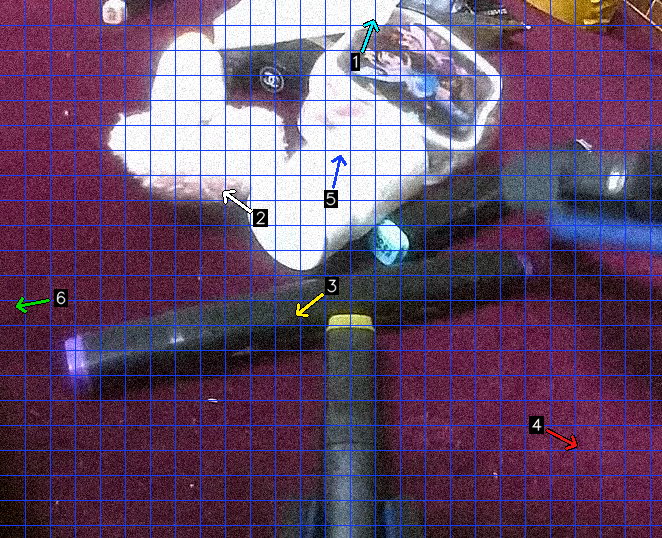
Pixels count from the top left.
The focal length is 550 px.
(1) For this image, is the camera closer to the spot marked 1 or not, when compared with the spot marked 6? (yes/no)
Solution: no
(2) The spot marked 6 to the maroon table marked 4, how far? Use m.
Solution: 0.174 metres
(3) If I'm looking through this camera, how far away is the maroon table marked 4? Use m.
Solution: 0.152 metres
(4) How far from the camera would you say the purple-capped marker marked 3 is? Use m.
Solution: 0.148 metres
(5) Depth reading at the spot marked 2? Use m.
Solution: 0.161 metres
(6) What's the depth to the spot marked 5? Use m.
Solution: 0.165 metres
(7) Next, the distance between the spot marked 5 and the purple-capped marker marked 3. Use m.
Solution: 0.051 metres
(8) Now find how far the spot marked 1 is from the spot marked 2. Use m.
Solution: 0.110 metres
